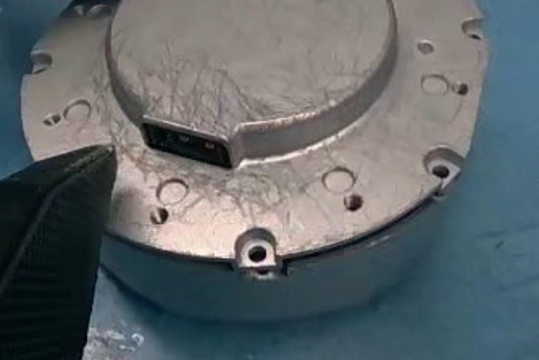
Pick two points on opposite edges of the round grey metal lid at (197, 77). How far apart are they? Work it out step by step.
True size ≈ 8.9 cm
Opposite edges: (36, 48), (473, 128)
Size in the image = √((473 − 36)² + (128 − 48)²) = 444 px
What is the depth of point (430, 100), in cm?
11.9
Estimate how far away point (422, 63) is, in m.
0.125
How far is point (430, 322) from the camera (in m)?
0.137
